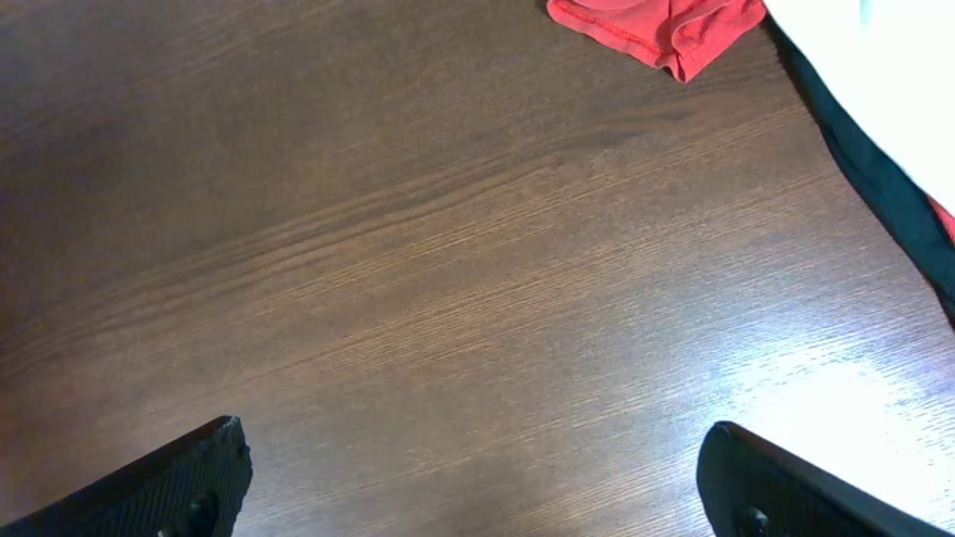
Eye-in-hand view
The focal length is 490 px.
- How far in the gripper's pointing direction does the black fabric at (887, 188) lie beyond the fingertips, in centimeters? Reply in plain English.
- 25.7 centimeters or so.
- can u tell if the black fabric at (887, 188) is left or right of gripper
Reply in plain English.
- Right, no doubt.
